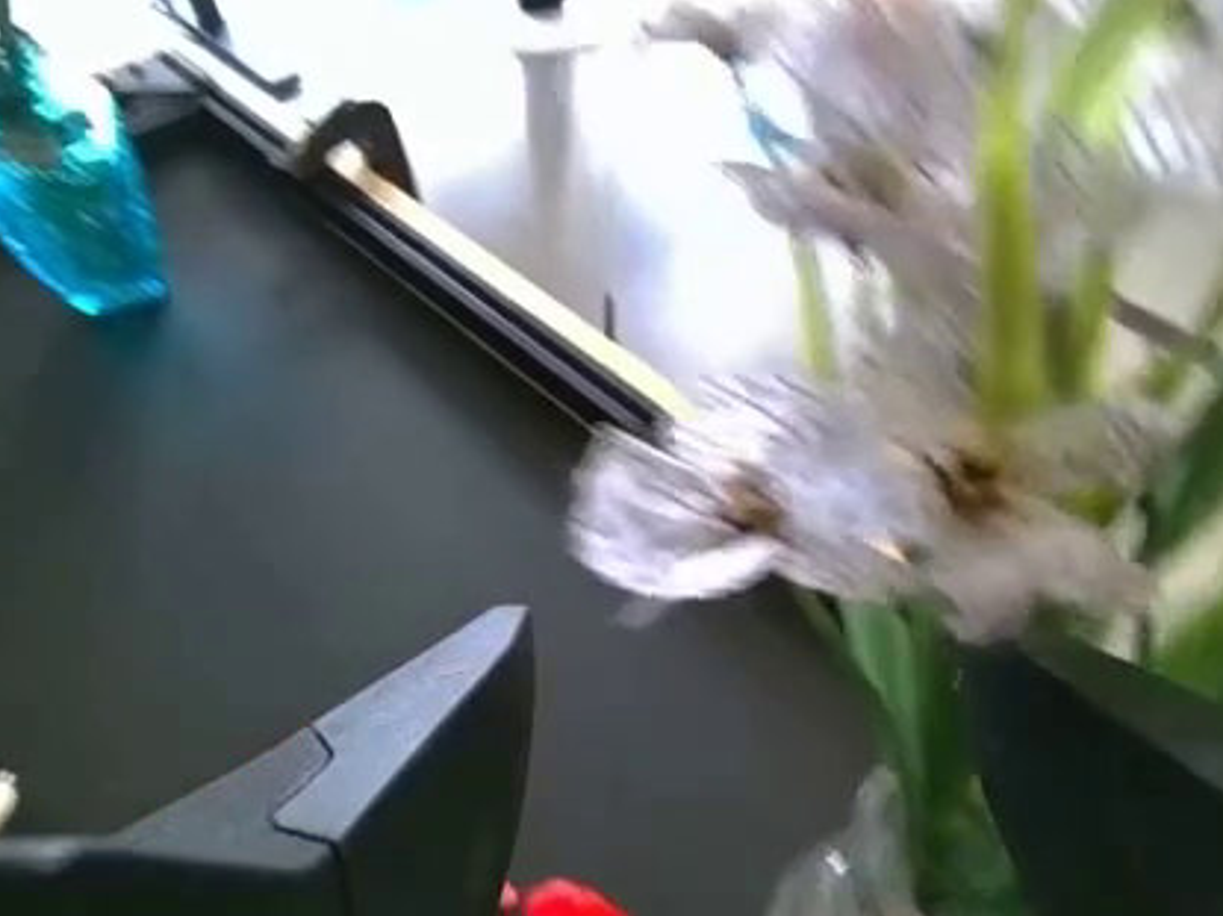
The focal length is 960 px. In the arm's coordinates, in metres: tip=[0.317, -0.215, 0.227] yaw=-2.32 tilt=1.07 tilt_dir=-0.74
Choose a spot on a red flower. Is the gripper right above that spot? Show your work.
Red flower: at (570, 911)
Where the gripper would land: below the picture
Offset right in the picture: about -0.046 m
Offset up in the picture: about 0.035 m
Picture right, in the arm's axes = (cos(yaw), sin(yaw)) = (cos(-2.32), sin(-2.32)) = (-0.681, -0.732)
Picture up, in the arm's axes = (-sin(yaw), cos(yaw)) = (0.732, -0.681)
Move = offset right * picture right + offset up * picture up = -0.046 * (-0.681, -0.732) + 0.035 * (0.732, -0.681) = (0.057, 0.010) m
New position = tip + move = (0.317, -0.215) + (0.057, 0.010) = (0.374, -0.205) m
Distance to move = sqrt(0.057^2 + 0.010^2) = 0.058 m
Lined up (within 0.02 m)? 0.058 >= 0.02, so no
